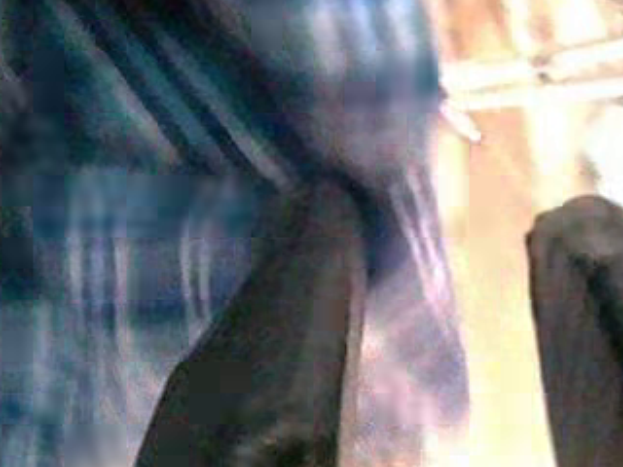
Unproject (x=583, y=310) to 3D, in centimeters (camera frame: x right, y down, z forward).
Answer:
(2.7, 0.8, 7.6)

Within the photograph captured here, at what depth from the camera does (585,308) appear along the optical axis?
7.5cm

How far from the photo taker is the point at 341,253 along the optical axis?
8.3 centimetres

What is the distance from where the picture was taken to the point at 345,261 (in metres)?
0.082

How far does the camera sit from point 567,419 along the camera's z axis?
8.2 centimetres

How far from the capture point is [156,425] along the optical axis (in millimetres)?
66

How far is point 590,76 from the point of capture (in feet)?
2.790

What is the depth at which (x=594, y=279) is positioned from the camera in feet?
0.245

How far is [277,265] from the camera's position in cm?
7.8

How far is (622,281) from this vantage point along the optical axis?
2.87 inches

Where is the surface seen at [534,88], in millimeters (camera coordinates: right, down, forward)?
(260, -169, 899)
